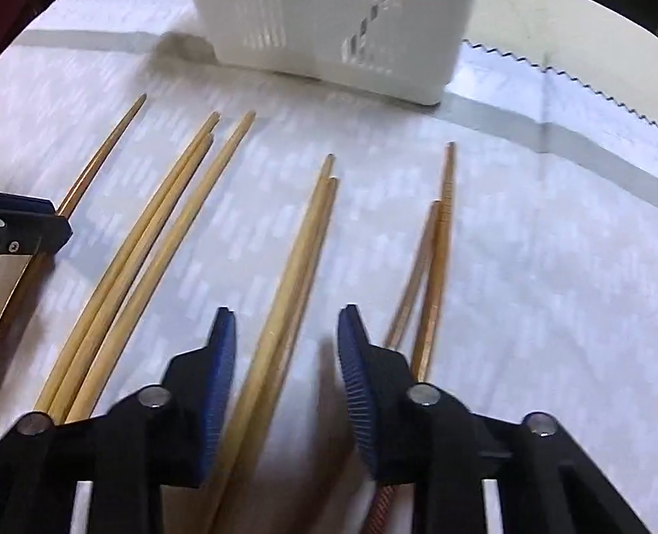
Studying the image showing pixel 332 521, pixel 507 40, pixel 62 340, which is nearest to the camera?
pixel 332 521

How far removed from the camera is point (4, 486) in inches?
1.91

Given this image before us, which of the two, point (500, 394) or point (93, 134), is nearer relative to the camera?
point (500, 394)

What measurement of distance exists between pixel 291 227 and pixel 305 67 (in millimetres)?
89

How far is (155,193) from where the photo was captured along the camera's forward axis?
0.567 feet

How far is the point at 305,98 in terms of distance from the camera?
193 millimetres

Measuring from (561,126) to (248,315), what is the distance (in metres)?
0.192

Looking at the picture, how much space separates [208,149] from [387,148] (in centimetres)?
8.6

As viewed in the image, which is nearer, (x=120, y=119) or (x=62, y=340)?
(x=62, y=340)

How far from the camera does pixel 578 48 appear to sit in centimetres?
21.6

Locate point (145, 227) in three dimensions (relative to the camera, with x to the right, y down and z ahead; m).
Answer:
(-0.082, -0.017, 0.166)

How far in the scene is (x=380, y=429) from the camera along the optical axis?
79mm

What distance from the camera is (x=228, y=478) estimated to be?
132mm

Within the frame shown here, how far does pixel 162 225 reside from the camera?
16.7cm

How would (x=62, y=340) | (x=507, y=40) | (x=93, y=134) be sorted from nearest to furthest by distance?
1. (x=62, y=340)
2. (x=93, y=134)
3. (x=507, y=40)

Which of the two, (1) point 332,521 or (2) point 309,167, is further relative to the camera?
(2) point 309,167

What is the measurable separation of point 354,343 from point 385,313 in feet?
0.158

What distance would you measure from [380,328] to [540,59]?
0.203m

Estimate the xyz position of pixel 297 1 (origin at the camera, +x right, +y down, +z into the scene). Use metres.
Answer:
(-0.011, -0.116, 0.149)

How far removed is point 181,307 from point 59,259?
0.072m

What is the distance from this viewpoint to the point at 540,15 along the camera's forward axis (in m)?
0.229

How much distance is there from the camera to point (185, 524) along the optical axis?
12.4 centimetres

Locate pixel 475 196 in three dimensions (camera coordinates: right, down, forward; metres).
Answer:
(0.067, -0.030, 0.173)
